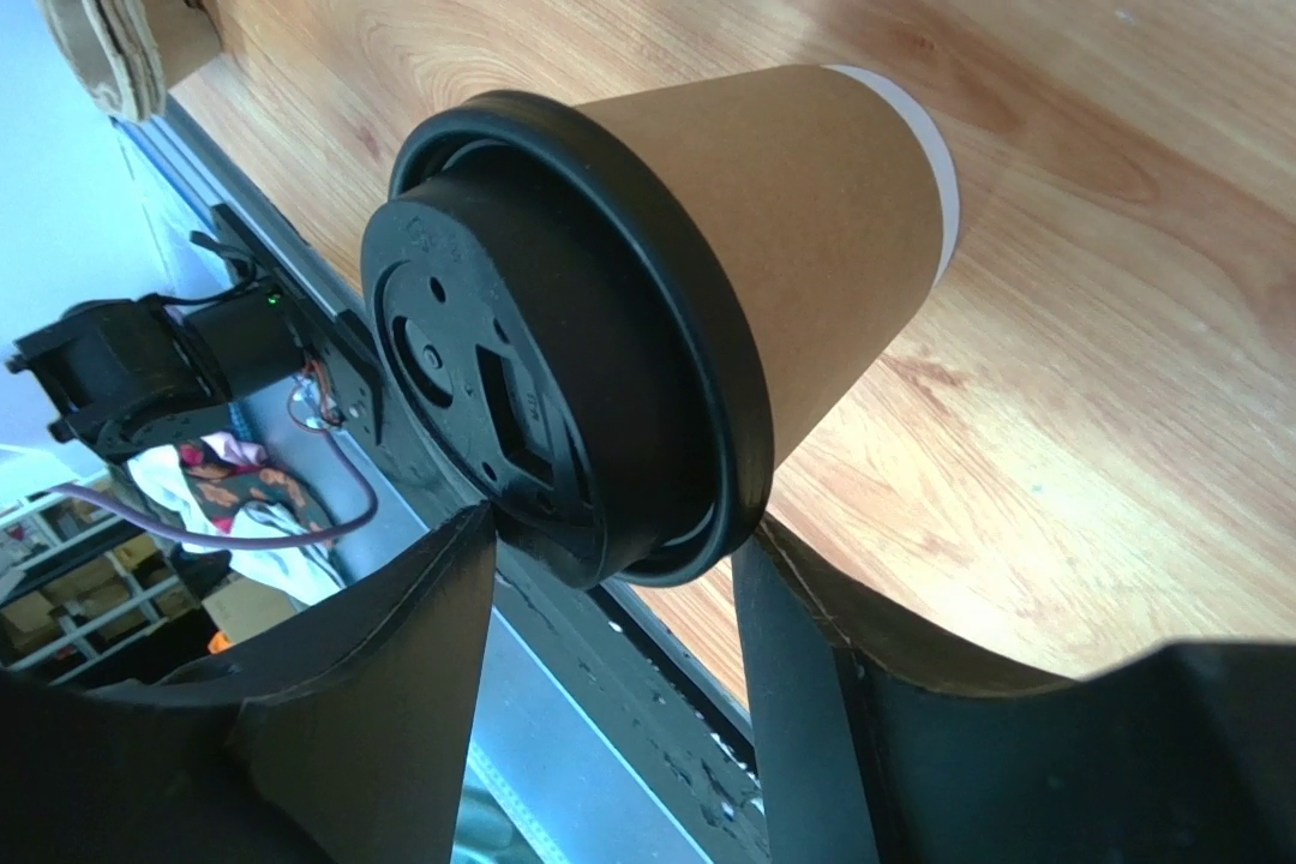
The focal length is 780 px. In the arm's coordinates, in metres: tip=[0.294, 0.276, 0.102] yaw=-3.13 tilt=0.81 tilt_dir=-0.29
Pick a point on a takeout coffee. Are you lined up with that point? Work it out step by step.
Takeout coffee: at (793, 233)
Spot straight below the gripper: (858, 342)
Offset right in the image ≈ 0.018 m (measured parallel to the ground, though from here the point appears left of the landing spot)
Offset up in the image ≈ 0.057 m
Image right, in the arm's axes = (cos(yaw), sin(yaw)) = (cos(-3.13), sin(-3.13)) = (-1.000, -0.012)
Image up, in the arm's axes = (-sin(yaw), cos(yaw)) = (0.012, -1.000)
Move = offset right × image right + offset up × image up = 0.018 × (-1.000, -0.012) + 0.057 × (0.012, -1.000) = (-0.017, -0.057) m
Target = tip + move = (0.294, 0.276) + (-0.017, -0.057) = (0.277, 0.219) m
Distance to move = √((-0.017)² + (-0.057)²) = 0.059 m
Lined up (within 0.02 m)? 0.059 ≥ 0.02, so no
